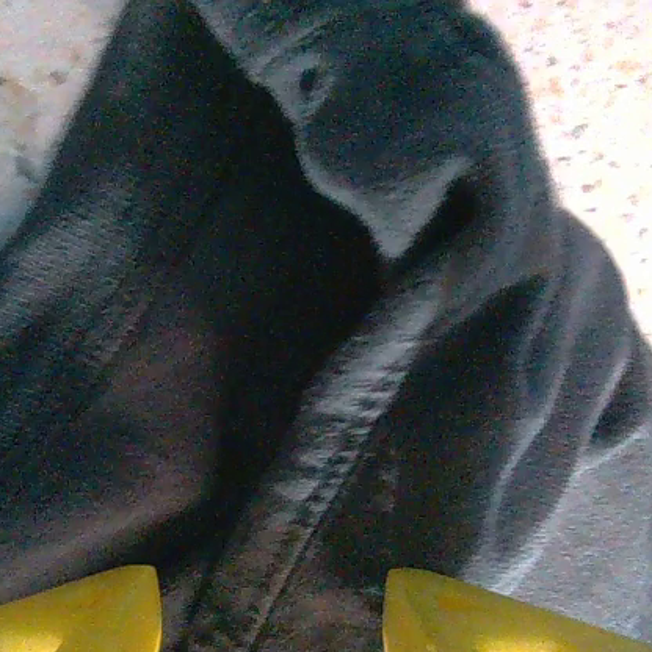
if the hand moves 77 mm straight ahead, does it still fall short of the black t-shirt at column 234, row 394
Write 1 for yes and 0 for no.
0
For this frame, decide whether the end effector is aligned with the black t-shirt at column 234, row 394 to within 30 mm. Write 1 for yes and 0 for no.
1
